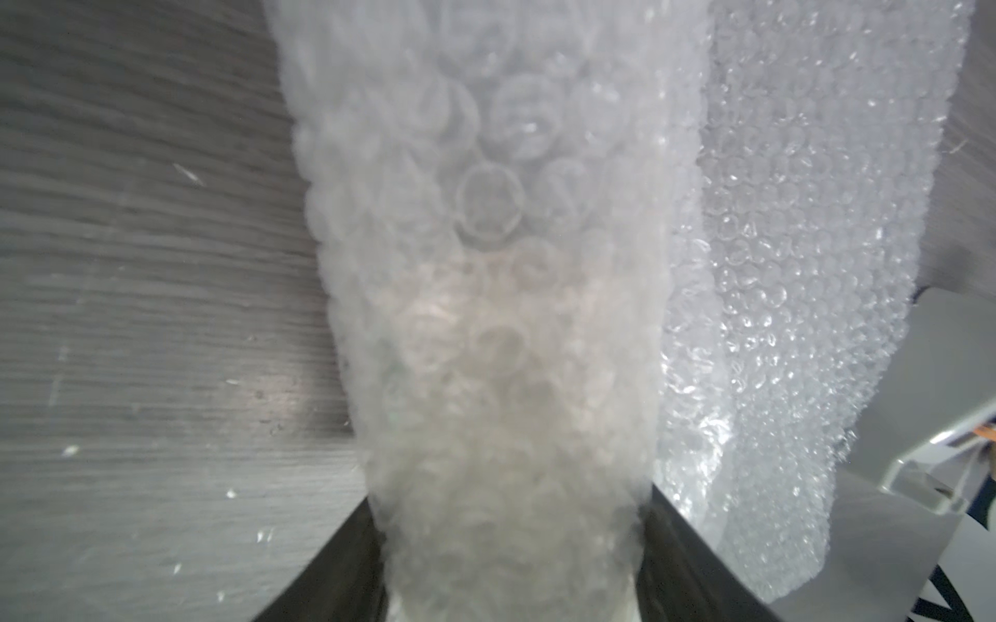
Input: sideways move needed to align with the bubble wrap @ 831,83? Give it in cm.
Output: right: 10.7
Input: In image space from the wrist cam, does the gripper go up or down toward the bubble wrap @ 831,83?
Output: up
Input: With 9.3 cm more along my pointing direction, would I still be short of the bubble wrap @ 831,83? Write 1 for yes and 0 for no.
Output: 0
